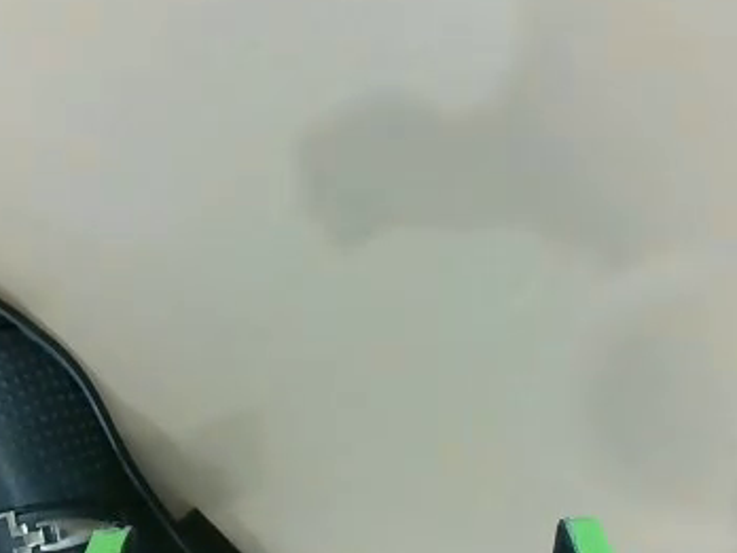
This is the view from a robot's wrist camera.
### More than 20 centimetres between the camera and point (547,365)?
Yes

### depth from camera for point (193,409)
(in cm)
31.1 centimetres

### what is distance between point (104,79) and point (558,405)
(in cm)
20.3 centimetres

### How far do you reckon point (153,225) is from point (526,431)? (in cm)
16.1 centimetres

